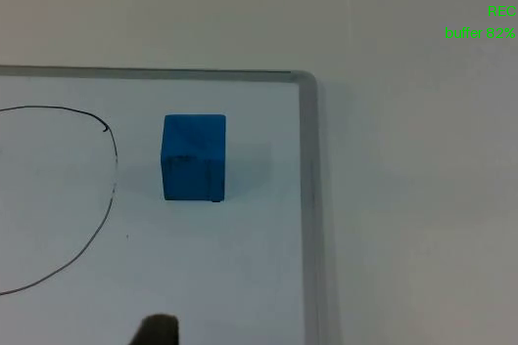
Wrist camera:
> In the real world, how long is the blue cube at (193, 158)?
Approximately 6.9 centimetres.
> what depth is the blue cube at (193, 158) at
Approximately 44.7 centimetres.
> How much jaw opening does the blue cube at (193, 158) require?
Approximately 4.9 centimetres.
